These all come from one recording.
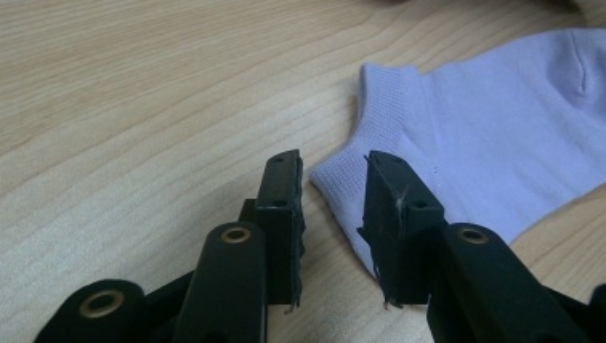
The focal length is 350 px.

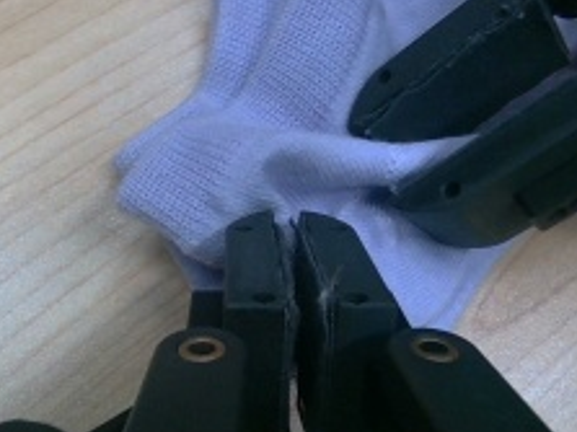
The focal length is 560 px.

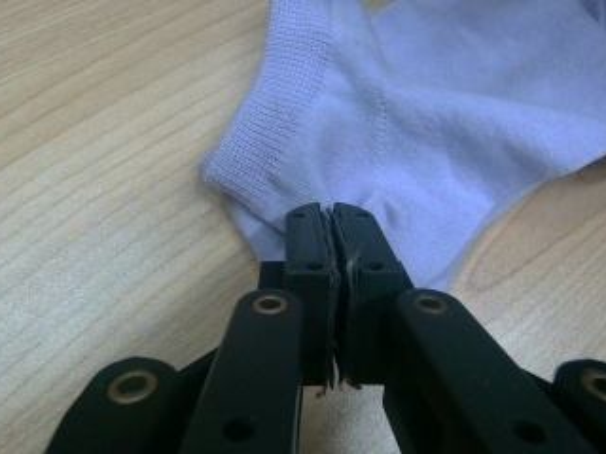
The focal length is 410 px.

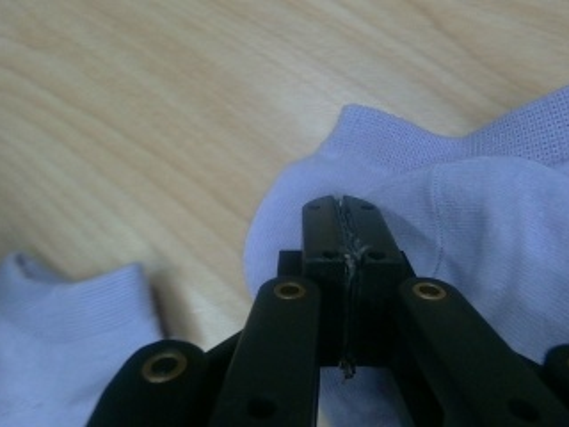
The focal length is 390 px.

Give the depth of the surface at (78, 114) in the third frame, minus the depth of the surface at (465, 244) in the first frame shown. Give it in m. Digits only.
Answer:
0.055
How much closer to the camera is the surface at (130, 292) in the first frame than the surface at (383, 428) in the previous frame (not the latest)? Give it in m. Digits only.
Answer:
0.046
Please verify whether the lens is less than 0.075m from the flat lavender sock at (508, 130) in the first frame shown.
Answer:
nope
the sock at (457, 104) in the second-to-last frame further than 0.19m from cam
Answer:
nope
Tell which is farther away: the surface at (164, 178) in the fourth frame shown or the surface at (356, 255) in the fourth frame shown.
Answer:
surface at (164, 178) in the fourth frame shown
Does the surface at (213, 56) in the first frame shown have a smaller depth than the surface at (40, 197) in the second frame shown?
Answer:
nope
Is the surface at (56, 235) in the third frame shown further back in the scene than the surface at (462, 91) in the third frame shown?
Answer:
nope
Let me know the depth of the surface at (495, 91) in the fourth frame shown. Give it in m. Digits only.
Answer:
0.118
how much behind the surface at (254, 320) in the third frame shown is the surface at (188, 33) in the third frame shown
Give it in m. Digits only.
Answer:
0.073
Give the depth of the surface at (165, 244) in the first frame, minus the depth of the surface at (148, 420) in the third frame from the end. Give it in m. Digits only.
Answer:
0.059
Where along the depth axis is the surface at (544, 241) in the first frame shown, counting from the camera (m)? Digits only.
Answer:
0.142
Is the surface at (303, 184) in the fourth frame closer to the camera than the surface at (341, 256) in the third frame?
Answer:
nope
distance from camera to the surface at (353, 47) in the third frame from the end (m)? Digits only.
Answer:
0.124
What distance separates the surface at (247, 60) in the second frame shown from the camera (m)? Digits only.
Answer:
0.125
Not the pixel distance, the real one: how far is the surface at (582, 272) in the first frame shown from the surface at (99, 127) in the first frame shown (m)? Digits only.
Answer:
0.195
